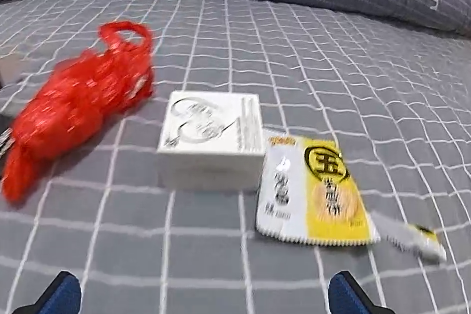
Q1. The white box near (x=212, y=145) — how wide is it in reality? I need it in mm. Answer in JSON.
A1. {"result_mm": 70}

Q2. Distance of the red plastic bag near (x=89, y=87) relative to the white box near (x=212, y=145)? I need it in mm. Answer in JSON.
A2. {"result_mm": 111}

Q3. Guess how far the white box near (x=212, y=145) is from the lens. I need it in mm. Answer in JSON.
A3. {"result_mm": 199}

